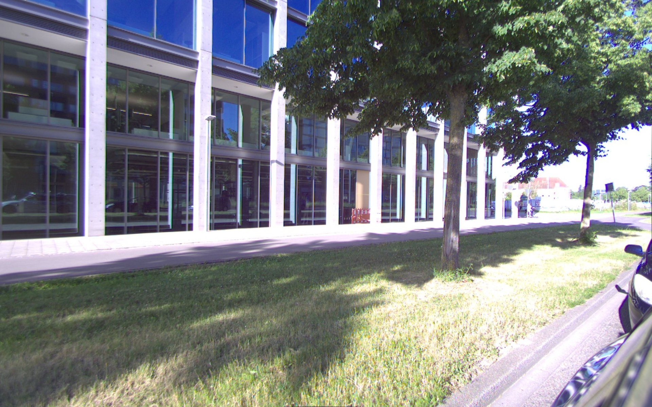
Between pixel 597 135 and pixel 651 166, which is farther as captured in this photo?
pixel 651 166

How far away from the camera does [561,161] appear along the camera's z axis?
15219 mm

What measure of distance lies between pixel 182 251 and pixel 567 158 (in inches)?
653

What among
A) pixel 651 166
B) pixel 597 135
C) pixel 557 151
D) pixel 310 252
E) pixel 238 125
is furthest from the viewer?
pixel 651 166

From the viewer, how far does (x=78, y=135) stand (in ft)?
41.8

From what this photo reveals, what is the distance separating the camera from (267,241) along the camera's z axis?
11428 millimetres

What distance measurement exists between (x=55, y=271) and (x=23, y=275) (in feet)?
1.57

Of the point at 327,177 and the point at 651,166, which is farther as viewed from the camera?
the point at 651,166

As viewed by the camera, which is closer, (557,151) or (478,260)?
(478,260)

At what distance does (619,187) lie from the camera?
77.3ft

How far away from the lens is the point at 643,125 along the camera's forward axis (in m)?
13.8

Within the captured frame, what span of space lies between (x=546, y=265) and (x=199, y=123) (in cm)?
1270

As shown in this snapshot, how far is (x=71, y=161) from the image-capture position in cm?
1278

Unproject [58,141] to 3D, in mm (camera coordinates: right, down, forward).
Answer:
(-9778, -2071, 12519)

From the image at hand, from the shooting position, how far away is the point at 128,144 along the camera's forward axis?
13.8 metres

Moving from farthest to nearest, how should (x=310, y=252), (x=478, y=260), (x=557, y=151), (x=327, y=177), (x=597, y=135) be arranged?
(x=327, y=177), (x=557, y=151), (x=597, y=135), (x=310, y=252), (x=478, y=260)

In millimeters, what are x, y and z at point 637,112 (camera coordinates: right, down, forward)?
(10865, -2886, 11582)

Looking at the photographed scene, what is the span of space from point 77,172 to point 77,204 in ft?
3.86

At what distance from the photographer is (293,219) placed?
21.6 m

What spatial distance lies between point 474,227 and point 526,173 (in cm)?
600

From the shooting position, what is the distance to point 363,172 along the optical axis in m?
23.2

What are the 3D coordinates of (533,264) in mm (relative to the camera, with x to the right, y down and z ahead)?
(4762, 1409, 7557)

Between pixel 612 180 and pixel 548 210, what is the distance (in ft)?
88.7
